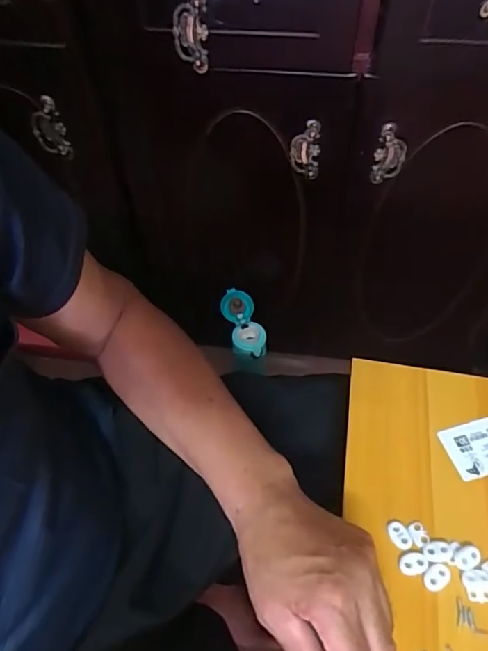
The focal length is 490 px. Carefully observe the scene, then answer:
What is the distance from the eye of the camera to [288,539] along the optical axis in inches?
12.49

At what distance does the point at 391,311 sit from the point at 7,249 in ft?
2.401

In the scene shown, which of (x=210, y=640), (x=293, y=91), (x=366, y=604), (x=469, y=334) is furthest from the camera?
(x=469, y=334)

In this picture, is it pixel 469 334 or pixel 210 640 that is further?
pixel 469 334

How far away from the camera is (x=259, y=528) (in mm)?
327

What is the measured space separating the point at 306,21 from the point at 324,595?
0.554 meters

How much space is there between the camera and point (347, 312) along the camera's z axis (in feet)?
2.987

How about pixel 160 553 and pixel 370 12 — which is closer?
pixel 160 553

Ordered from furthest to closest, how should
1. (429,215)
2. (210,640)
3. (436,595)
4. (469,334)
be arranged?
(469,334) → (429,215) → (210,640) → (436,595)

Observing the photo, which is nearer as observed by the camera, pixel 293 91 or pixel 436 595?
pixel 436 595

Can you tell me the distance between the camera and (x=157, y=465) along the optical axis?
1.626 ft

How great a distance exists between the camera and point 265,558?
1.036 ft

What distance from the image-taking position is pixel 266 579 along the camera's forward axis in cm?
31.3

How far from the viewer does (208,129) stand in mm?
651

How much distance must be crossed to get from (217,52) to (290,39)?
0.086m

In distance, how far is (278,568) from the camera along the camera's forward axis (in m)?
0.310

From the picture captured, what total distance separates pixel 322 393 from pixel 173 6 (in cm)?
45.6

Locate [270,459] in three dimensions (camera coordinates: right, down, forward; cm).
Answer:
(2.0, 10.0, 36.9)

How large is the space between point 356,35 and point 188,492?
53.4 cm

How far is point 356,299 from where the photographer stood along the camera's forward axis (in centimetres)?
89.0

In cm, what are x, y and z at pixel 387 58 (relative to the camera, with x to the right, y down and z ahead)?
(16.8, -31.2, 57.5)

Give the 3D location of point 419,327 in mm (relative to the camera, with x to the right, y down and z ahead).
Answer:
(324, 4, 907)

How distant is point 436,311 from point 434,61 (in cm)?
43.8
